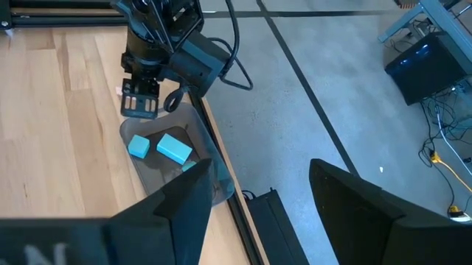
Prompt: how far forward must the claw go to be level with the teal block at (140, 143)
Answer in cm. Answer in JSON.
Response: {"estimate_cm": 31.5}

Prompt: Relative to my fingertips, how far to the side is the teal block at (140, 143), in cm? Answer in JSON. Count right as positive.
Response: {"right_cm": -19.0}

